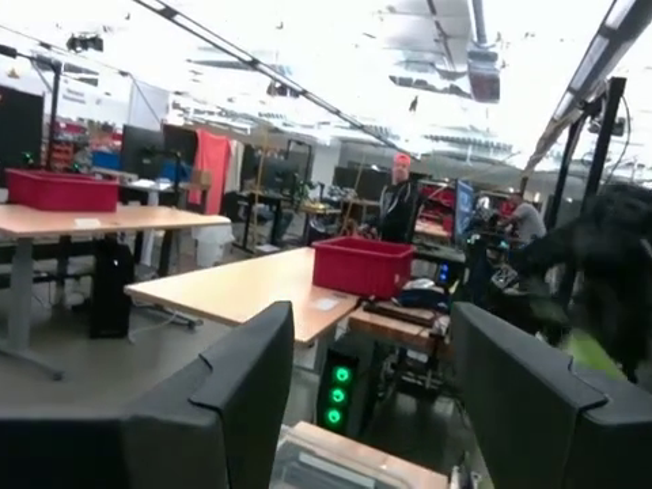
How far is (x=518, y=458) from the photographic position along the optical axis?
0.241 ft

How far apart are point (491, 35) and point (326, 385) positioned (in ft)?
11.007

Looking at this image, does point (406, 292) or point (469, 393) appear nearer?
point (469, 393)

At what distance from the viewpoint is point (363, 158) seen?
217.47 inches

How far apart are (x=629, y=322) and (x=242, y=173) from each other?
212.51 inches

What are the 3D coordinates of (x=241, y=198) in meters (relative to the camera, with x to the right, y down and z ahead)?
(-1.052, -0.567, 5.514)

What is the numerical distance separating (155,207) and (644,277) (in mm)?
3872

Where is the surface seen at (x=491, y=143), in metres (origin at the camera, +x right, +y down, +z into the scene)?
(1.948, -1.194, 5.134)

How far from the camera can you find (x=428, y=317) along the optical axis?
189.9cm

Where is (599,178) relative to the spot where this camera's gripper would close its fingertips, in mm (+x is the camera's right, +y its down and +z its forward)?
(960, -254, 1419)

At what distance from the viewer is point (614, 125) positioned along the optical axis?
4.910 ft

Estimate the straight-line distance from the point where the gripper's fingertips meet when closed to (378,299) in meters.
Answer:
1.997

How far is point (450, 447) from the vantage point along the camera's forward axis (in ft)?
7.746

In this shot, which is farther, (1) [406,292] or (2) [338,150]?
(2) [338,150]

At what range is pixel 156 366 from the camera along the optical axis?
112.07 inches

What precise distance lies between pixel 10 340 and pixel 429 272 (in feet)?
8.650

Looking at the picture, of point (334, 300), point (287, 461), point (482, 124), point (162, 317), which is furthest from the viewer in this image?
point (482, 124)

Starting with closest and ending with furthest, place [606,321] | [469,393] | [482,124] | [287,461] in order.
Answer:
[469,393] < [606,321] < [287,461] < [482,124]

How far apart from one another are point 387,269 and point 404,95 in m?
3.850

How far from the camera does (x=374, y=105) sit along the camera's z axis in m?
5.448

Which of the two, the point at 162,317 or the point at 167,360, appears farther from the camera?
the point at 162,317

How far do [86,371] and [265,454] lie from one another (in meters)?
3.019

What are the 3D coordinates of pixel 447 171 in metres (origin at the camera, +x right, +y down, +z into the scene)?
(1.476, -0.882, 5.302)

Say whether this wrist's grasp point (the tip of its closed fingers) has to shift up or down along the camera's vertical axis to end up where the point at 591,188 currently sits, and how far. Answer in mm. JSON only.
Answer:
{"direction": "up", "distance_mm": 225}

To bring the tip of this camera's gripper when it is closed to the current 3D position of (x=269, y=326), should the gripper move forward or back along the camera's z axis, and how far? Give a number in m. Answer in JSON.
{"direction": "back", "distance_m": 0.021}

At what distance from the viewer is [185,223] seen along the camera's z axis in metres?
3.324

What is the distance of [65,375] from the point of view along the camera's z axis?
255.4 centimetres
